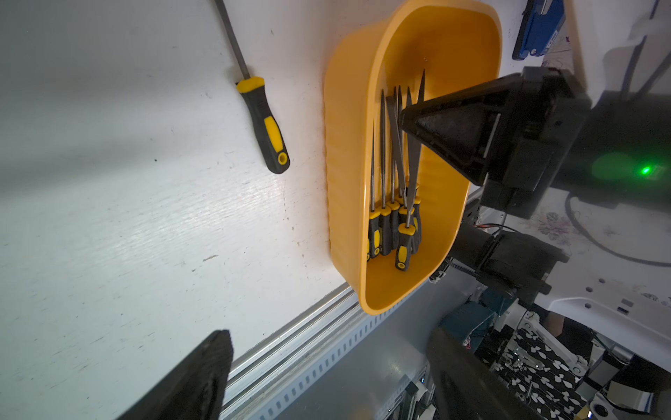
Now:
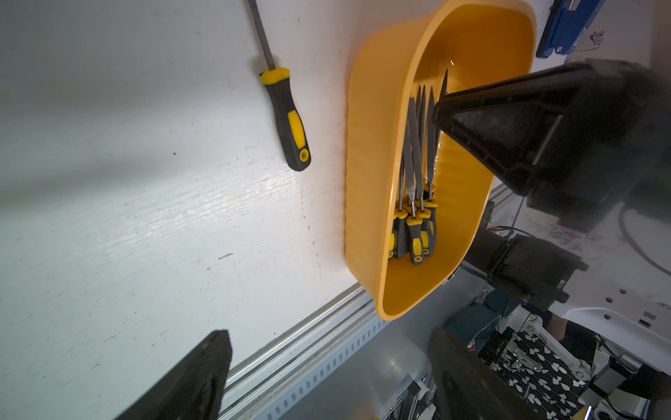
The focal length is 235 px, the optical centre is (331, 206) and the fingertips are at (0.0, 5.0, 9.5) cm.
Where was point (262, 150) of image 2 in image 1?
[242, 155]
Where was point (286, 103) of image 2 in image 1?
[262, 110]
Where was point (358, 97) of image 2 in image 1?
[332, 101]
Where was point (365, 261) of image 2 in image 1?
[348, 258]
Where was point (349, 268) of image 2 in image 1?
[335, 267]
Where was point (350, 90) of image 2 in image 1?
[325, 95]
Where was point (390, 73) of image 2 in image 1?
[358, 79]
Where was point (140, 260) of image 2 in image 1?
[124, 263]
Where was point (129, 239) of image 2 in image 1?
[113, 243]
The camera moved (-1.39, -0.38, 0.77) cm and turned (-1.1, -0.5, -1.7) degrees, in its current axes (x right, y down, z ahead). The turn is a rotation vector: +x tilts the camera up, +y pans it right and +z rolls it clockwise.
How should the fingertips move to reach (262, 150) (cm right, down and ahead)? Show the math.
Match in image 1: (242, 155)
Lens distortion: small
Without the rotation = (242, 155) rotated by (1.1, 0.5, 1.7) degrees = (246, 148)
Shift in x = 246 - 262 = -16 px
Pixels from centre = 246 - 331 = -85 px
Depth = (focal length * move right - pixels from centre * move ahead) / shift = (235 * (-1.39) - (-85) * 0.77) / (-16) = (-326.65 - (-65.45)) / (-16) = -261.2 / (-16) = 16.3 cm
Right of the camera ≈ -4.8 cm
Down from the camera ≈ -3.7 cm
From the fingertips = (right, down, depth) - fingertips = (-4.8, -3.7, 16.3) - (0.0, 5.0, 9.5) = (-4.8, -8.7, 6.8) cm
Is that point where the fingertips would close? no
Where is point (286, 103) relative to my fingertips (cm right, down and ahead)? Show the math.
Match in image 1: (262, 110)
Lens distortion: small
Without the rotation = (262, 110) rotated by (1.1, 0.5, 1.7) degrees = (267, 103)
Shift in x = 267 - 286 = -19 px
Pixels from centre = 267 - 331 = -64 px
Depth = (focal length * move right - pixels from centre * move ahead) / shift = (235 * (-1.39) - (-64) * 0.77) / (-19) = (-326.65 - (-49.28)) / (-19) = -277.37 / (-19) = 14.6 cm
Right of the camera ≈ -2.8 cm
Down from the camera ≈ -6.0 cm
From the fingertips = (right, down, depth) - fingertips = (-2.8, -6.0, 14.6) - (0.0, 5.0, 9.5) = (-2.8, -11.0, 5.1) cm
Is that point where the fingertips would close? no
